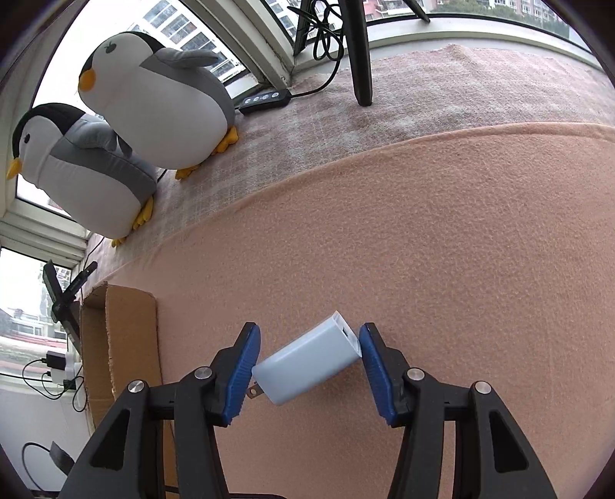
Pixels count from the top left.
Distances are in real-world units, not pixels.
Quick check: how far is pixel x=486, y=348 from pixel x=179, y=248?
277 millimetres
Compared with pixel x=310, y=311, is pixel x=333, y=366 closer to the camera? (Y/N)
Y
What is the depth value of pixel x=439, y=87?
145 millimetres
